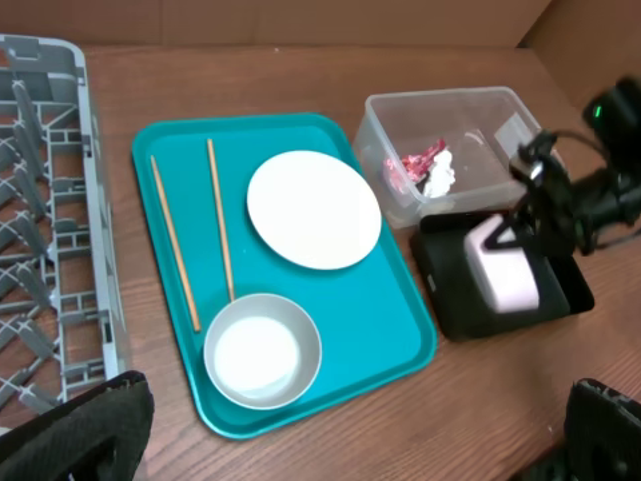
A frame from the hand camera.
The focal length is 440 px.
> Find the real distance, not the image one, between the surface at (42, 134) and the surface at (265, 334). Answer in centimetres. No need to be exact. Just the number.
35
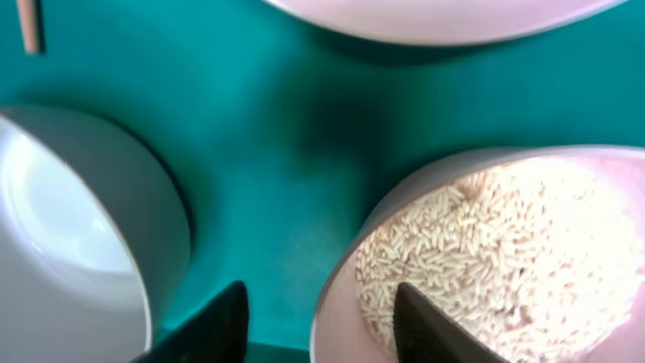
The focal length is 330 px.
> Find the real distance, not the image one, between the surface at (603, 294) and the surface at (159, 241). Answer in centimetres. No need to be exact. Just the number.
16
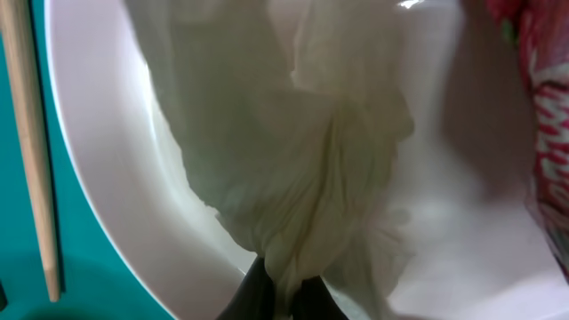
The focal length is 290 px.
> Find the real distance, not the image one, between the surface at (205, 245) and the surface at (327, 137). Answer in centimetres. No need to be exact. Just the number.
6
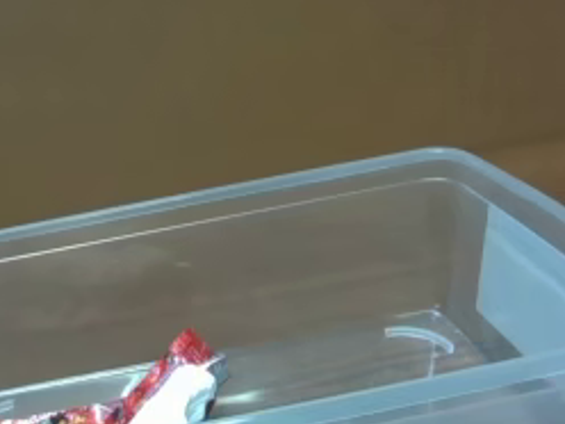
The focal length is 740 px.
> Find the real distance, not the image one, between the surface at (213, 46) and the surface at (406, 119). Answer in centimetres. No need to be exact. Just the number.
18
